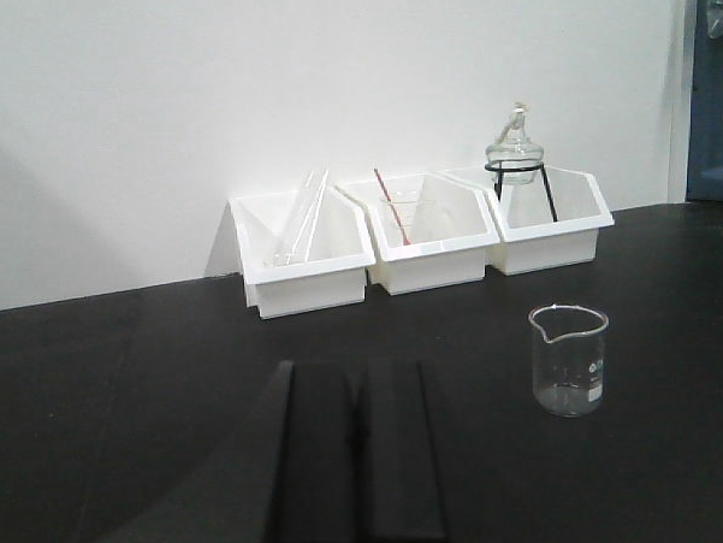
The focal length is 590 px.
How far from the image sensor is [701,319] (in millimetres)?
607

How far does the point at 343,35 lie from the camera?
832 mm

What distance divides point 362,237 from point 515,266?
0.693 feet

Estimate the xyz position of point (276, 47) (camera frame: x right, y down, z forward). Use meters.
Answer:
(-0.118, -0.310, 0.813)

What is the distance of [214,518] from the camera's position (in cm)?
7.2

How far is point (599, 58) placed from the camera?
0.949 meters

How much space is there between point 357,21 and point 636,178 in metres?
0.555

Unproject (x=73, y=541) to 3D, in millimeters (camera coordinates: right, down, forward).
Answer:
(-183, 171, 384)

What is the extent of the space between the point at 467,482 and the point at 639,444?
1.313 ft

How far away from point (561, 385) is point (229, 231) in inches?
21.89

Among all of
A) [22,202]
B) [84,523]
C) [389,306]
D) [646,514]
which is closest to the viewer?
[646,514]

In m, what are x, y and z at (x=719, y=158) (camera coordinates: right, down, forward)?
(0.615, -0.195, 1.029)

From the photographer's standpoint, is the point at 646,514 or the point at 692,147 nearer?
the point at 646,514

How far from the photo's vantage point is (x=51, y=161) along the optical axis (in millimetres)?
780

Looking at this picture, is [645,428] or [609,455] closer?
[609,455]

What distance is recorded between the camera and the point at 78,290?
836 mm

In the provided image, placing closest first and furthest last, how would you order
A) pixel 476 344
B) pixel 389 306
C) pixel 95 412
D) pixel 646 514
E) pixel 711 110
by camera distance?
pixel 646 514 < pixel 95 412 < pixel 476 344 < pixel 389 306 < pixel 711 110

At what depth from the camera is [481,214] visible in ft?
2.441

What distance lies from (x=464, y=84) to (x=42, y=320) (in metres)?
0.678

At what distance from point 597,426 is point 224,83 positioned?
0.632 meters

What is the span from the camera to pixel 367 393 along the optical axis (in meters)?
0.102

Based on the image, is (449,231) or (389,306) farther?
(449,231)

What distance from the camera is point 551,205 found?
83.4 centimetres
